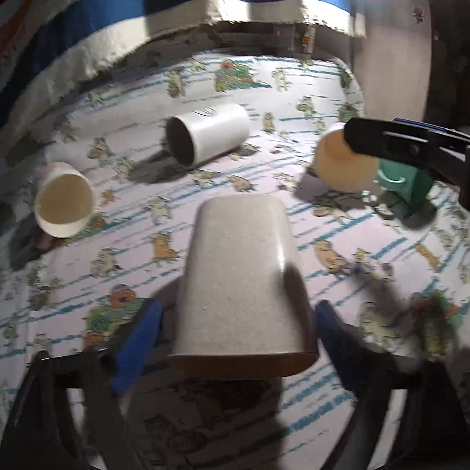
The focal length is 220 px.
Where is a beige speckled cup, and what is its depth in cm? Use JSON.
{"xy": [242, 286], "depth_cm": 9.4}
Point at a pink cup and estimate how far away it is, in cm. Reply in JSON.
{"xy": [63, 203], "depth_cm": 22.7}
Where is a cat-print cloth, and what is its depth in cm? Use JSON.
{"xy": [363, 260], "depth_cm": 17.5}
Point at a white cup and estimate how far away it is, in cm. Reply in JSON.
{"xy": [208, 136], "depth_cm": 26.6}
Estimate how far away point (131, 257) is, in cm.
19.9
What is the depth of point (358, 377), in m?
0.062
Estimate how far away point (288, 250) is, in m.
0.111
